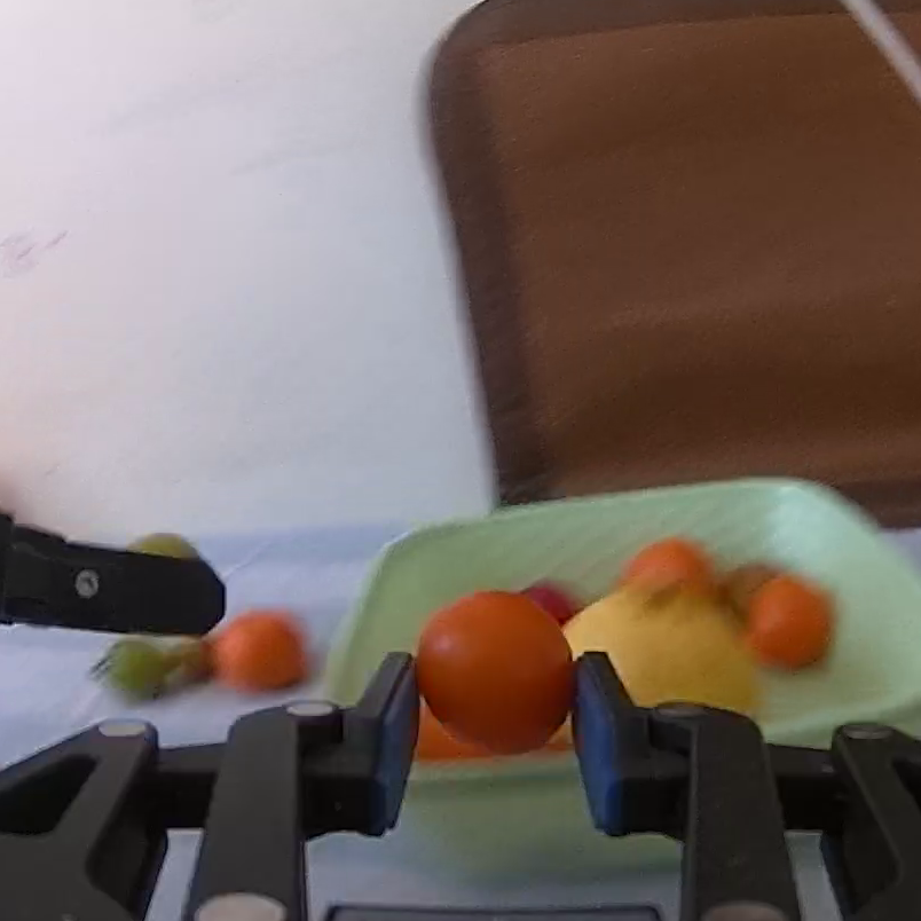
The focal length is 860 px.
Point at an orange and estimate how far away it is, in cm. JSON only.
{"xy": [495, 668], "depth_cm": 13.1}
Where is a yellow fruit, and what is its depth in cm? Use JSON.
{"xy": [679, 647], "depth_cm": 22.2}
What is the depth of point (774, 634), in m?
0.275
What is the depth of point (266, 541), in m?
0.546
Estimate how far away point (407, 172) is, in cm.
48.4
